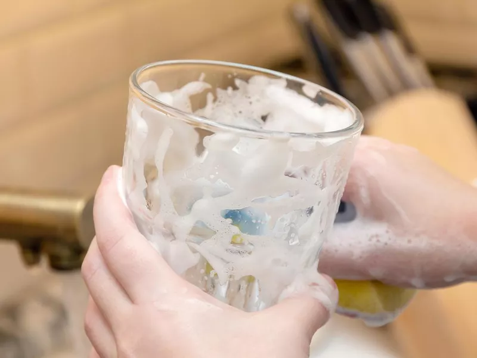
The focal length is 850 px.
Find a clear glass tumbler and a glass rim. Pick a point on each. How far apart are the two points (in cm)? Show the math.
Clear glass tumbler: at (236, 173), depth ≈ 29.5 cm
Glass rim: at (233, 127), depth ≈ 28.1 cm
Gap in the image plane ≈ 1.5 cm
Depth gap = 29.5 - 28.1 = 1.4 cm
Total distance = √(gap in the image plane² + depth gap²) = √(1.5² + 1.4²) = 2.1 cm
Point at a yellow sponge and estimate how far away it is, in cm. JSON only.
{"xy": [372, 301], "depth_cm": 39.3}
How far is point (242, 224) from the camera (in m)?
0.30
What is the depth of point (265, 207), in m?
0.30
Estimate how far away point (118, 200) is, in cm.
32.0
